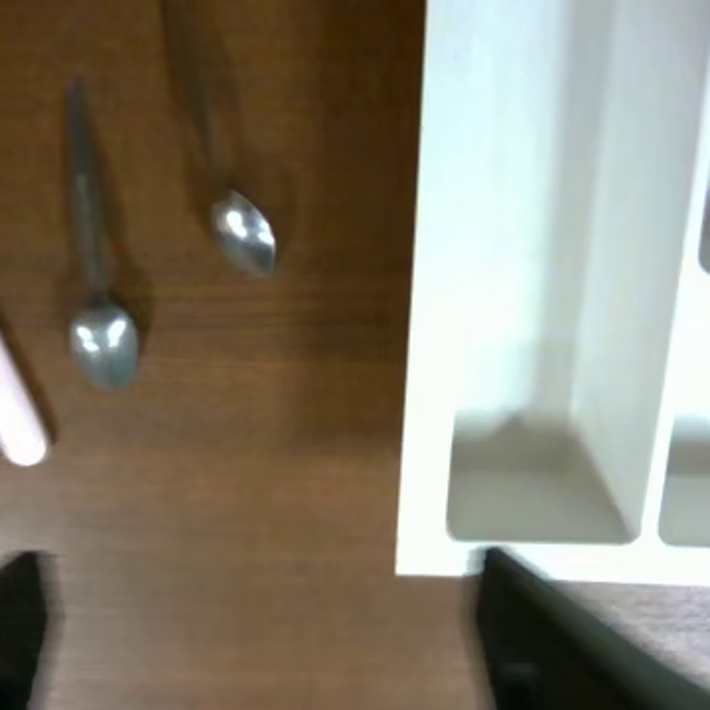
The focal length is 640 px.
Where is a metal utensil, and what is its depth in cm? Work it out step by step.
Location: (239, 225)
Edge pixels: (168, 41), (259, 274)
Size in pixels = sqrt((259 - 168)^2 + (274 - 41)^2) = 250 px
Physical size ≈ 10.1 cm
Depth = focal length * physical size / size in pixels = 640 * 10.1 / 250 = 25.9 cm
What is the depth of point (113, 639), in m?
0.317
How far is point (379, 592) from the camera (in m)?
0.301
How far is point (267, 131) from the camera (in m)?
0.263
